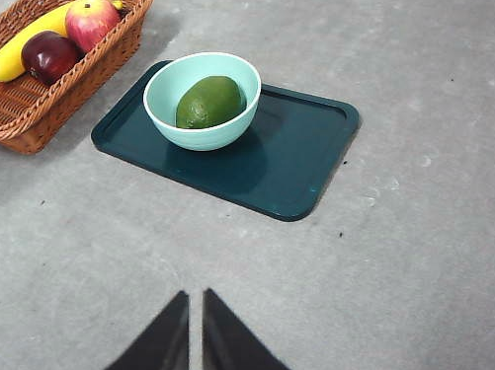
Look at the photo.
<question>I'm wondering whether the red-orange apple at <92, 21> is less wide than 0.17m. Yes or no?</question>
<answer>Yes.</answer>
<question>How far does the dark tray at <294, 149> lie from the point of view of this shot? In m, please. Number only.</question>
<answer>0.460</answer>
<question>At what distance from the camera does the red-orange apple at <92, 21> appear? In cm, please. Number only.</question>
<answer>54.5</answer>
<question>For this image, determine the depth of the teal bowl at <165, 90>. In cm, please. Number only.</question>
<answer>46.7</answer>
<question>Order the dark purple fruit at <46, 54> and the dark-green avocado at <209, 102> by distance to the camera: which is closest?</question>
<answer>dark-green avocado</answer>
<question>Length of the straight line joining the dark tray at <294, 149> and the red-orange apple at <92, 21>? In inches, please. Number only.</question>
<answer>11.6</answer>
